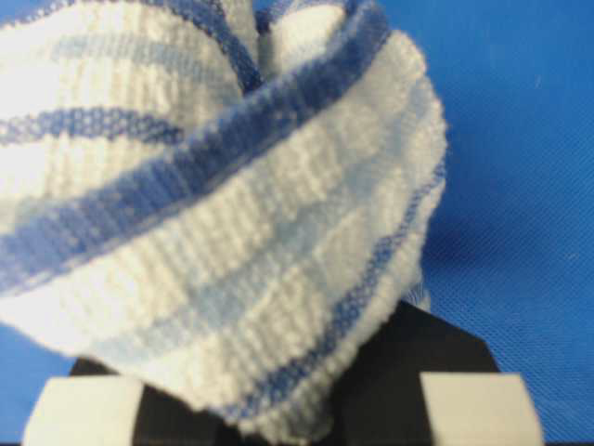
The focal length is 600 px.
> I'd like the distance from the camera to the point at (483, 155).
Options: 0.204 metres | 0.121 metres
0.204 metres
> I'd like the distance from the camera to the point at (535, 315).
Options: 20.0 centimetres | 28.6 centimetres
20.0 centimetres
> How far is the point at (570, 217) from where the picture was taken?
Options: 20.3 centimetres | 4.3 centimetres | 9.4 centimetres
20.3 centimetres
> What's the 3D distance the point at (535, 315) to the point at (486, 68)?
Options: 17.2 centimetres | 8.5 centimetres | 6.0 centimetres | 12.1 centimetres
8.5 centimetres
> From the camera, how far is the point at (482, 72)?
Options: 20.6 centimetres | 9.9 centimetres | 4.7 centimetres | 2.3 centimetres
20.6 centimetres
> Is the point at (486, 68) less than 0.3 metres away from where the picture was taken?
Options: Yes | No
Yes
